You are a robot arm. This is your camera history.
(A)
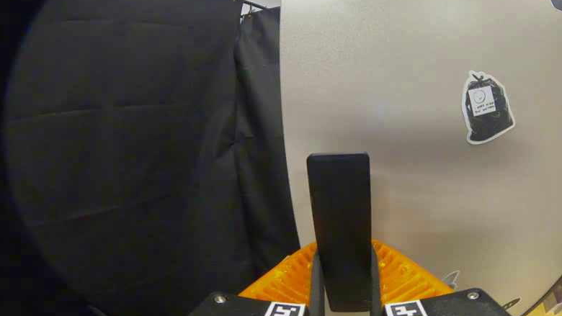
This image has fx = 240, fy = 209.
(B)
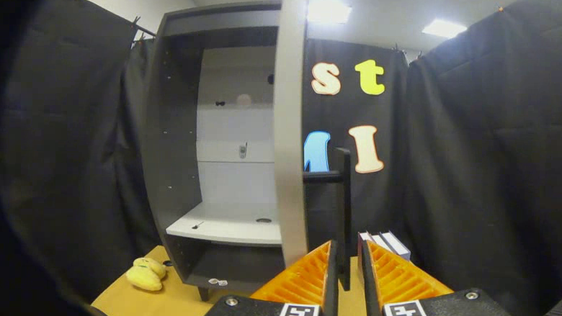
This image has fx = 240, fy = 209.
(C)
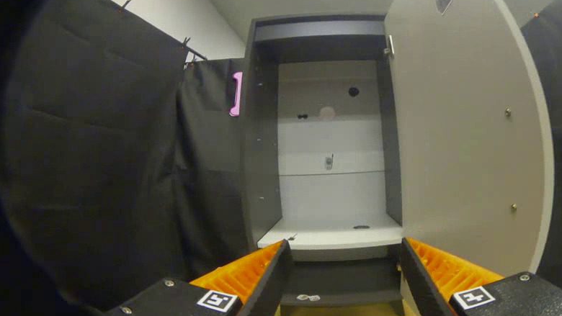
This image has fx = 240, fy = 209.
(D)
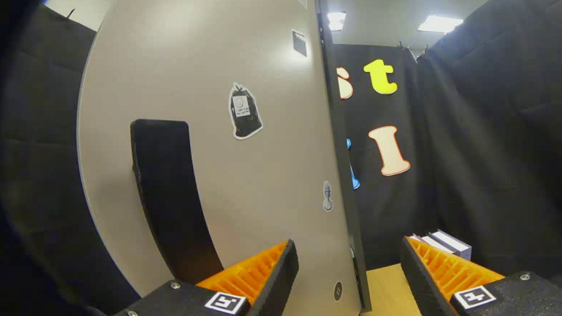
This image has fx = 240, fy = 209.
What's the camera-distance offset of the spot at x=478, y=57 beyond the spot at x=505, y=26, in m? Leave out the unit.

0.247

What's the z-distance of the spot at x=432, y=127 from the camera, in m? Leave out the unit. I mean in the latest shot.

1.144

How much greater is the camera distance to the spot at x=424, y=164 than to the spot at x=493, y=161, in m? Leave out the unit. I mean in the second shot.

0.500

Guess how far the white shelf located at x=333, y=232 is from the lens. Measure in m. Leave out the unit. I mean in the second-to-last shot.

0.538

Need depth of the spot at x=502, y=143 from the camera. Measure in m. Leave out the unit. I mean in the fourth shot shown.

0.638

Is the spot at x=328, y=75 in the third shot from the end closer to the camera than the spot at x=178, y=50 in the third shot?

No

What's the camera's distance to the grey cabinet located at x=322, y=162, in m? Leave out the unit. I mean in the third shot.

0.732

